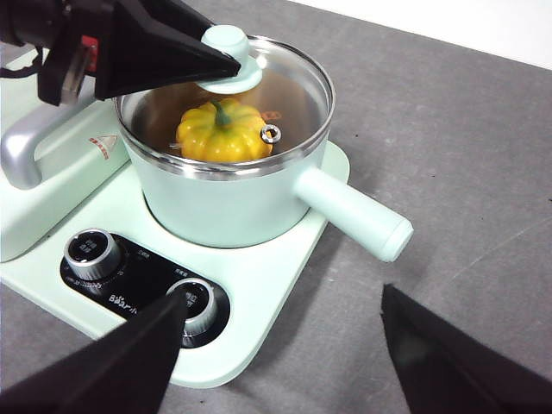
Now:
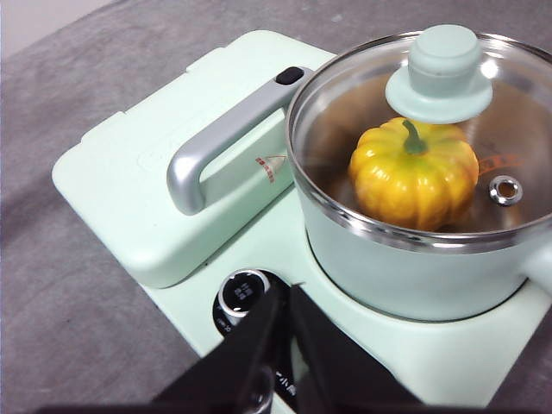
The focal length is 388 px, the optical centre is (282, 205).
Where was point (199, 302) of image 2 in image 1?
[45, 267]
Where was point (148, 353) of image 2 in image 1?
out of view
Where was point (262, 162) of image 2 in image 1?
[95, 141]
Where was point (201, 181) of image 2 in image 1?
[35, 159]
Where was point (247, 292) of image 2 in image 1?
[92, 246]
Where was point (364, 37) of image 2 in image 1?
hidden
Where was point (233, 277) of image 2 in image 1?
[77, 237]
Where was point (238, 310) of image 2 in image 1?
[85, 261]
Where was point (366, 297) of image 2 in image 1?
[196, 237]
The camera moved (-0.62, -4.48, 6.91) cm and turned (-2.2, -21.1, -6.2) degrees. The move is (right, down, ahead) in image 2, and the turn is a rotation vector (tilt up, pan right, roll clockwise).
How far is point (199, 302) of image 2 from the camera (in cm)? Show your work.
Same point in image 1: (45, 267)
Lens distortion: small
Corrected for the turn = (45, 267) rotated by (2.2, 21.1, 6.2) degrees = (208, 229)
Parallax in y = 229 − 302 = -73 px
Pixels from centre = 229 − 205 = 24 px
Depth = (focal length × move down − pixels from centre × move ahead) / parallax = (388 × (-4.48) − 24 × 6.91) / (-73) = (-1738.24 − 165.84) / (-73) = -1904.08 / (-73) = 26.1 cm
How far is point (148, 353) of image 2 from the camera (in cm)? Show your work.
Same point in image 1: out of view, so can't triangulate
Depth by eye ≈ 30.6 cm
